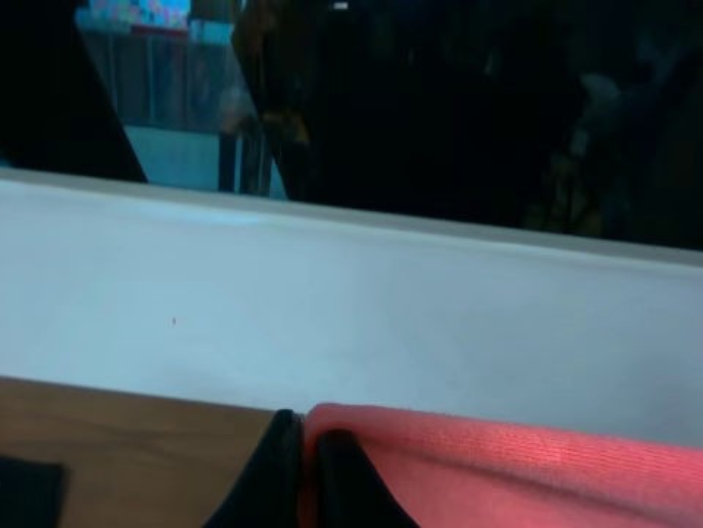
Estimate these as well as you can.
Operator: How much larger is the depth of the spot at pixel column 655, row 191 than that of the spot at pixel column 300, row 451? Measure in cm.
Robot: 66.0 cm
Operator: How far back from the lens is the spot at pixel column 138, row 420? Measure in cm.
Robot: 76.8 cm
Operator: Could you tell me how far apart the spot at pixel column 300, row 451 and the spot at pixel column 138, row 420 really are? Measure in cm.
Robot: 80.8 cm
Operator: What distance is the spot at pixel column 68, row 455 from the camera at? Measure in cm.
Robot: 68.6 cm
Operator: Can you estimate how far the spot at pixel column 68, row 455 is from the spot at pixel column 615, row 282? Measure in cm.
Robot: 86.5 cm
